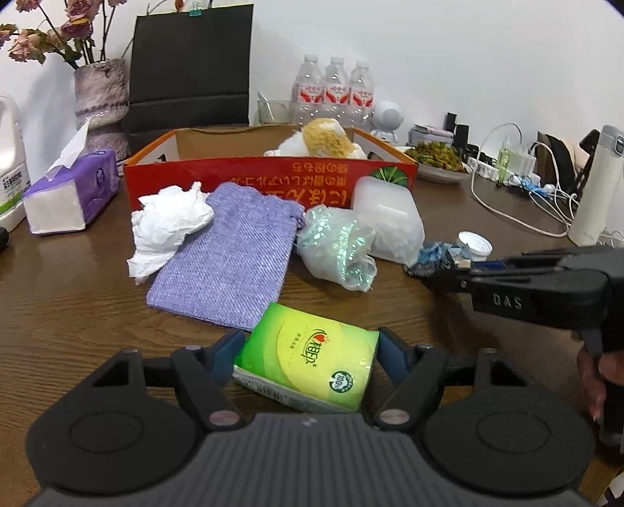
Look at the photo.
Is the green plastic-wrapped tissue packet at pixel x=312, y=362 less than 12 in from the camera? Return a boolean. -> True
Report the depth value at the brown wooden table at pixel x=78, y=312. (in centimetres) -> Depth: 17.4 cm.
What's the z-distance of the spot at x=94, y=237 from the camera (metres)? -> Close to 0.262 m.
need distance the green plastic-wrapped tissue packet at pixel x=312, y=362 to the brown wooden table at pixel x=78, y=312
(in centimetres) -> Estimated: 18.9 cm.
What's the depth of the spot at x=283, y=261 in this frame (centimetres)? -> 21.6 cm or so.
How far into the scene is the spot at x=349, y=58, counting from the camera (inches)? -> Looks like 23.3 in.
